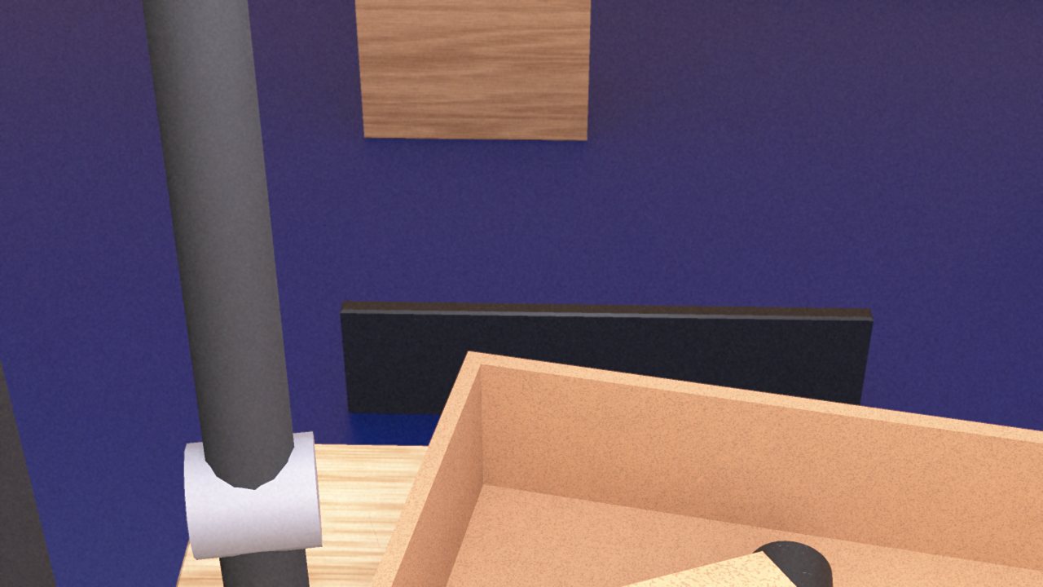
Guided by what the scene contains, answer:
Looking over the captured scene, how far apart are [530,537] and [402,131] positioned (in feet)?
7.137

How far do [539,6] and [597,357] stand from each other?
2.992 feet

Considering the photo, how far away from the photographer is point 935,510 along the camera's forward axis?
1.113 meters

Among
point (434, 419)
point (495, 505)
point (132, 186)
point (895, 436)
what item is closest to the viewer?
point (895, 436)

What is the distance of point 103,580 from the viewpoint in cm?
224.1

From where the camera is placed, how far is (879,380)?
2.609 m

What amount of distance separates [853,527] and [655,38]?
8.576 ft

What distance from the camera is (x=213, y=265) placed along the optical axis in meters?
0.811

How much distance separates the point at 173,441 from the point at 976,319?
4.557ft

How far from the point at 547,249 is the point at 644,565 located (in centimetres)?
182.0

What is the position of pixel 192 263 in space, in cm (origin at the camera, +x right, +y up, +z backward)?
(-17.1, 1.5, -81.5)

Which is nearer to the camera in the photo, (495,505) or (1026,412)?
(495,505)

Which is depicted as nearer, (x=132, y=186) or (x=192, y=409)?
(x=192, y=409)

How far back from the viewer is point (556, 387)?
1.126m

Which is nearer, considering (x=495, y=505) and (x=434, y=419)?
(x=495, y=505)

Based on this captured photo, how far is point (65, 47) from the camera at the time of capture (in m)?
3.604

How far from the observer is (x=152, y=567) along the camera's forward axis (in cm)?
226.2

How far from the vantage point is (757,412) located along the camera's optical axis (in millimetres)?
1098

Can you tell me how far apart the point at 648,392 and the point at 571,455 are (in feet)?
0.289

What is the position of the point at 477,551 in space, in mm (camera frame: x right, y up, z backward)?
(-32, -188, -1139)

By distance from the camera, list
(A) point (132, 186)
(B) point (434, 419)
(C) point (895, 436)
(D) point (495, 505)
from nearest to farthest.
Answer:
(C) point (895, 436)
(D) point (495, 505)
(B) point (434, 419)
(A) point (132, 186)

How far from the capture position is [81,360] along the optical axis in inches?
104.50

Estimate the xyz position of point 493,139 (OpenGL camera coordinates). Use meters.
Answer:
(-0.058, 0.321, -3.254)
